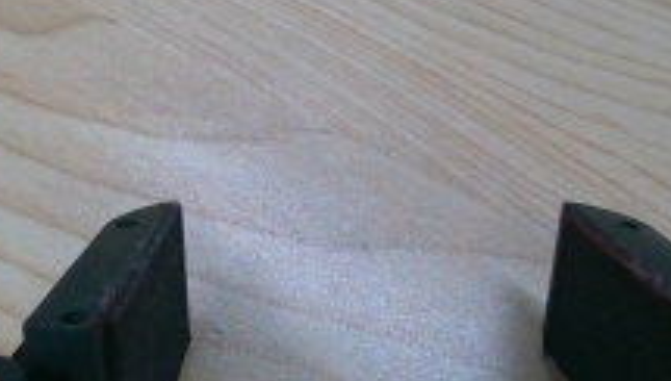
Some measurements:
- Depth reading at the surface at column 588, row 341?
[A] 87 mm [B] 48 mm
- [A] 87 mm
- Find the depth of the surface at column 557, row 70.
[A] 233 mm [B] 145 mm [C] 90 mm
- [B] 145 mm
- Between the surface at column 616, row 217 and the surface at column 351, row 42, what's the distance?
[A] 46 mm [B] 74 mm
- [B] 74 mm
